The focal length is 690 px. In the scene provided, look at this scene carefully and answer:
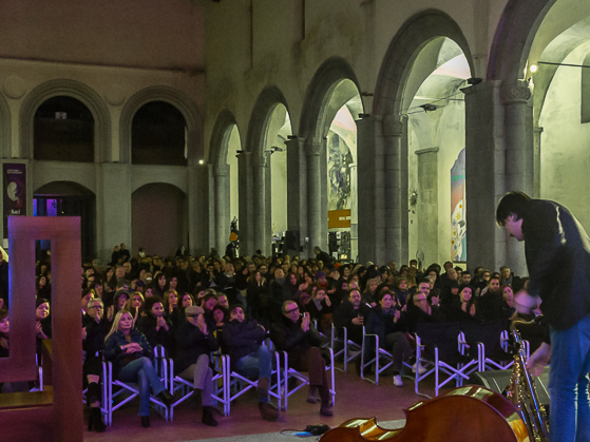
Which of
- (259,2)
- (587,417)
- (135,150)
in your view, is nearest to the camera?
(587,417)

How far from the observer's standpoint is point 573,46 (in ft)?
56.0

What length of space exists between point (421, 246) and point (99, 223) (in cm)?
1145

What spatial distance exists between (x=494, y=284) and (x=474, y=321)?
263cm

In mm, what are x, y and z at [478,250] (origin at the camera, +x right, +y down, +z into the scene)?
(3364, 546, 13109)

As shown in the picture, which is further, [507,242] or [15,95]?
[15,95]

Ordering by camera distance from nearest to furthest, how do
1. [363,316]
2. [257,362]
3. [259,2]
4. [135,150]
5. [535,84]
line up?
[257,362], [363,316], [535,84], [259,2], [135,150]

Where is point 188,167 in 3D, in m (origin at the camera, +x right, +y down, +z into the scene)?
(-4.18, -2.10, 26.69)

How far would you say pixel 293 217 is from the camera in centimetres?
1963

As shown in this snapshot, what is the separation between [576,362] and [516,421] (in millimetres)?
827

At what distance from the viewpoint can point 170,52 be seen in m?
26.2

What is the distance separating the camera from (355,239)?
27.7 metres

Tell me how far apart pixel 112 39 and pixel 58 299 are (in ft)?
75.6

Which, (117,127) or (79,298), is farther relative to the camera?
(117,127)

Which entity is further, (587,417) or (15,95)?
(15,95)

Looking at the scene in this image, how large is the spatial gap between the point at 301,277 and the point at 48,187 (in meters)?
16.0

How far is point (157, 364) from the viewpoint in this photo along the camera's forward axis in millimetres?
6729

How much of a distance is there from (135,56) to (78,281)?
75.3 ft

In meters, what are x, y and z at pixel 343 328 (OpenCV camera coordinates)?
(0.62, 1.40, 9.04)

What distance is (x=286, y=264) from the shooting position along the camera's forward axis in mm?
15357

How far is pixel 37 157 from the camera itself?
24799mm

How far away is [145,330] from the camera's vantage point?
7.11m

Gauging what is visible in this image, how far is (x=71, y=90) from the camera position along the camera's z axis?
24.5 metres
